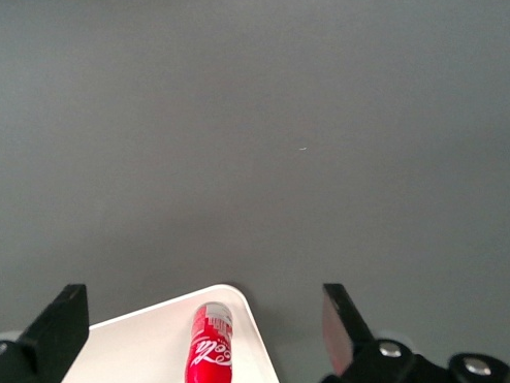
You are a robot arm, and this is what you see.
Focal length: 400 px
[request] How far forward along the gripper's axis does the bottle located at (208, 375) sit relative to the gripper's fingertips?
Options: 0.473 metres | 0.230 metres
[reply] 0.230 metres
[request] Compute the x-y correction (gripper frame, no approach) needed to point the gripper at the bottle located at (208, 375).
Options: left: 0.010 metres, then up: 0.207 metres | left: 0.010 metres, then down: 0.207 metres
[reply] left: 0.010 metres, then down: 0.207 metres
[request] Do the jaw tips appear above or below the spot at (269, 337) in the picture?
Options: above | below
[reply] above
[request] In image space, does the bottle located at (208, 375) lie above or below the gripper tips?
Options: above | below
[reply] below
